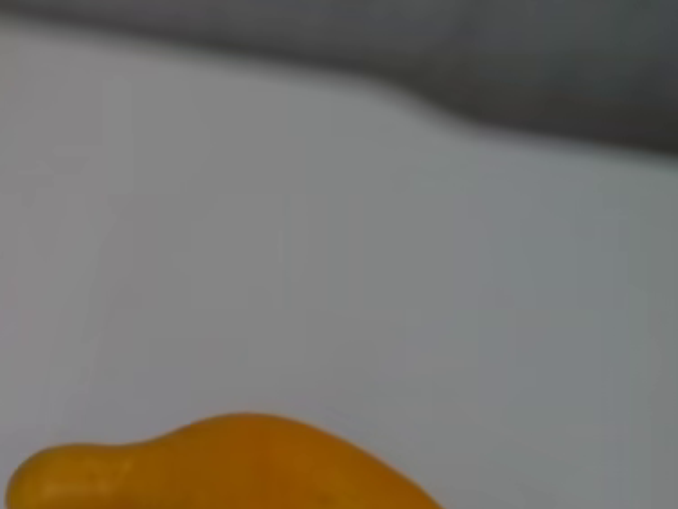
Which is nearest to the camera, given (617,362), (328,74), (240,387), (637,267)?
(240,387)

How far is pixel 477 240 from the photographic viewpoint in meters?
0.464

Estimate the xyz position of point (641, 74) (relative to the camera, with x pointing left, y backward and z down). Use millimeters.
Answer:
(-136, -519, -81)

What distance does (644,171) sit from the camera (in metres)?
0.522

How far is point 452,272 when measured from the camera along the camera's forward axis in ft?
1.464

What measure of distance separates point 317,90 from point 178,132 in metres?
0.076

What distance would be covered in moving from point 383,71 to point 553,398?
0.191m

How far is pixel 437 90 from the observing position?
528 mm

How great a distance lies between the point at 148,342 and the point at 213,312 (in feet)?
0.098

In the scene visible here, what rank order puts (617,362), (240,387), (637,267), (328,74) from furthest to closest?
(328,74) > (637,267) > (617,362) > (240,387)

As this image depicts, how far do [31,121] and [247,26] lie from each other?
4.30 inches

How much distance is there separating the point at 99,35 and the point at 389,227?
16.9cm

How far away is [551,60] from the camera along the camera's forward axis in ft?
1.691

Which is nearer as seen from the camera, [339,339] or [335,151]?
[339,339]

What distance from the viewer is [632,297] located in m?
0.454

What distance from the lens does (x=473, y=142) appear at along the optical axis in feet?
1.705

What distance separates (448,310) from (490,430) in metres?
0.060

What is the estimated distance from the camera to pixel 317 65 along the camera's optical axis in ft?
1.708

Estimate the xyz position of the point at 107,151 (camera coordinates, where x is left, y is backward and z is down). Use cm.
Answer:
(9.9, -46.3, -4.4)

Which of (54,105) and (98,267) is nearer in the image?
(98,267)

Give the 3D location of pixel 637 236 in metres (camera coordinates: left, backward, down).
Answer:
(-0.126, -0.485, -0.007)

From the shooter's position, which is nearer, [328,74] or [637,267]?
[637,267]

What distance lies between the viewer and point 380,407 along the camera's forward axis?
38.3cm
